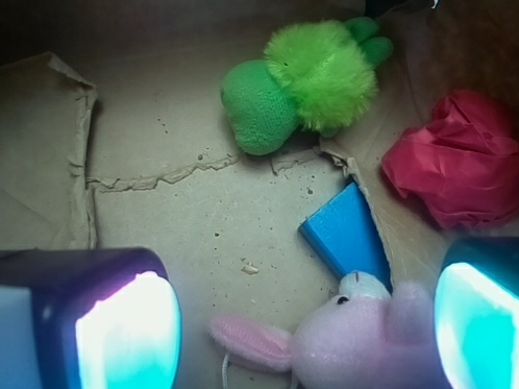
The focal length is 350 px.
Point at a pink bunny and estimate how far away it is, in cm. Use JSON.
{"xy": [368, 341], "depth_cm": 10.3}
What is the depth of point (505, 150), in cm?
11.5
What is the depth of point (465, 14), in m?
0.144
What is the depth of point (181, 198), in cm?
14.5
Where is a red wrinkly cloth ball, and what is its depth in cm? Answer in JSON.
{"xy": [475, 177], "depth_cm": 12.0}
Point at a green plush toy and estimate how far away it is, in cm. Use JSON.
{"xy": [313, 81], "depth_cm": 12.8}
